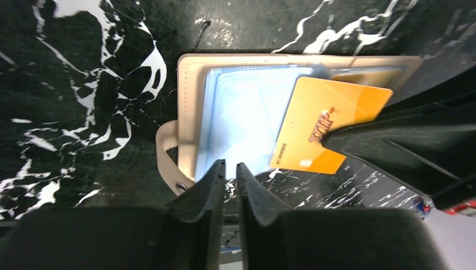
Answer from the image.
A puck slides from the tan bifold card holder near (382, 71) horizontally toward the left border of the image. Will it go over the image's central vertical line?
=> Yes.
From the camera's point of view, which way should the gripper move to get away from the golden-yellow credit card near (331, 104), right or left?
=> Left.
In the camera image, if the gripper moves a little to the right, is it moving toward or away from the golden-yellow credit card near (331, 104)?
=> Toward.
